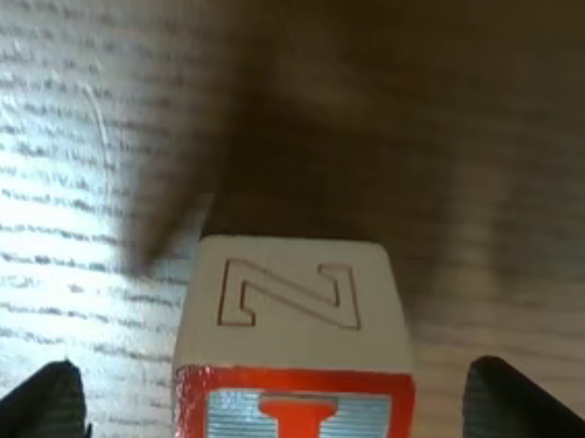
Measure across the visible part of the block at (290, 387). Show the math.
True size ≈ 2.8 cm
Opposite edges: (175, 387), (413, 387)
Size in the image = 413 − 175 = 238 px
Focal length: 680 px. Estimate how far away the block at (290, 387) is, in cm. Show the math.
Depth = focal length × true size / size in the image = 680 × 2.8 / 238 = 8.0 cm
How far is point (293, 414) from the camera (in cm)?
7.9
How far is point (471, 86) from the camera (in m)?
0.097
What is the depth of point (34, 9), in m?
0.093
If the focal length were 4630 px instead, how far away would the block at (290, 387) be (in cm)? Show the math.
Depth = focal length × true size / size in the image = 4630 × 2.8 / 238 = 54.5 cm
